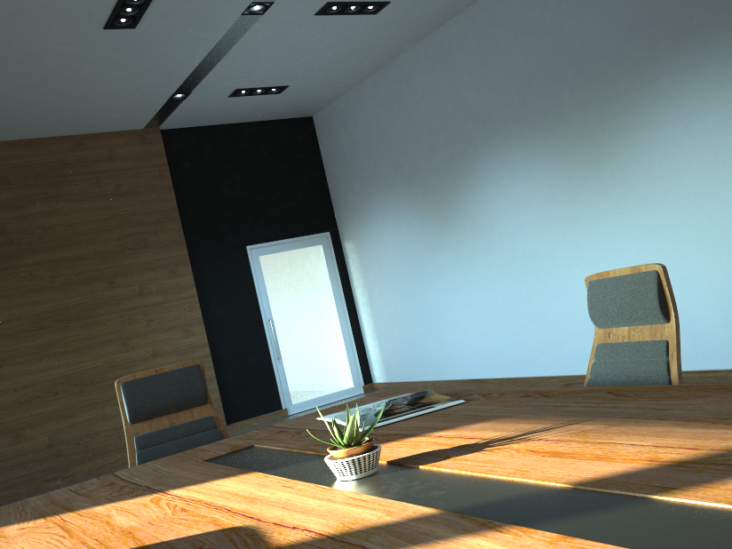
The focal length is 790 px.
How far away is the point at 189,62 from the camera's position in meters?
7.33

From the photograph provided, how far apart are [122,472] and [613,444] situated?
1.85 metres

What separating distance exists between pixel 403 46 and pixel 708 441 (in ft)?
24.2

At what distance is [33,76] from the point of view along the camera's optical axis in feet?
22.2

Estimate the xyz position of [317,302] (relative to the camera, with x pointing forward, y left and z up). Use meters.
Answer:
(10.14, 0.63, -0.36)

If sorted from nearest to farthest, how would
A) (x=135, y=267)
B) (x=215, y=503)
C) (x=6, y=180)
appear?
(x=215, y=503) → (x=6, y=180) → (x=135, y=267)

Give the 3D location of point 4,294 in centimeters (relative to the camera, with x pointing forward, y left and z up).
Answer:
(813, 379, -21)

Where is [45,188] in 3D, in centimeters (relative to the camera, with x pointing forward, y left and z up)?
(850, 349, 93)

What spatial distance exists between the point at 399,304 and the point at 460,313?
115 centimetres

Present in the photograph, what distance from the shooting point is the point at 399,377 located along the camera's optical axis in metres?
9.80

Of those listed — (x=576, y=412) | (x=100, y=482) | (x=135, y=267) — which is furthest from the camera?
(x=135, y=267)

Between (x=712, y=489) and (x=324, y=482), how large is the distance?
3.15 feet

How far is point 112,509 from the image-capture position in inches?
86.0

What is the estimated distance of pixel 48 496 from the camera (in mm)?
2657

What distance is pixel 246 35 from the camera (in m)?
6.98

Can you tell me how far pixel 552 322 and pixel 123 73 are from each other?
4587mm

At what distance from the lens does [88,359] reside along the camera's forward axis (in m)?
8.47

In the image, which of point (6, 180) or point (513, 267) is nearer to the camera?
point (513, 267)

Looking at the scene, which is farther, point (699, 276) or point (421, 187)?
point (421, 187)

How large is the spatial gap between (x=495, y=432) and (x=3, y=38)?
5319mm

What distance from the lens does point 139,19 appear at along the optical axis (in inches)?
240

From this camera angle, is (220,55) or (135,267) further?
(135,267)

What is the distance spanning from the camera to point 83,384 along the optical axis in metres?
8.41
